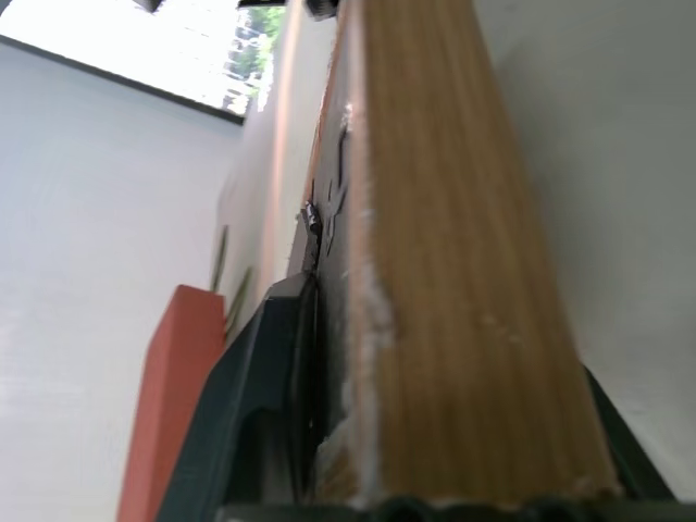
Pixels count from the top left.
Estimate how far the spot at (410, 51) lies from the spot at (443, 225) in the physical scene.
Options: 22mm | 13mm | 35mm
35mm
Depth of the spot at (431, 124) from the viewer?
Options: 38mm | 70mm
70mm
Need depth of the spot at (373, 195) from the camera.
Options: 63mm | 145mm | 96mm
63mm
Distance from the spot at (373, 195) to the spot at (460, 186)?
14mm
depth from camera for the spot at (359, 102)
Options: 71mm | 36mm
71mm
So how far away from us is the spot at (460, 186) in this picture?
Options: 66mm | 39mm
66mm
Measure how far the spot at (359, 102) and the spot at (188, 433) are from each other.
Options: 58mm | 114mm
58mm
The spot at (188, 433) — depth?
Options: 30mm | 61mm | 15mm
61mm
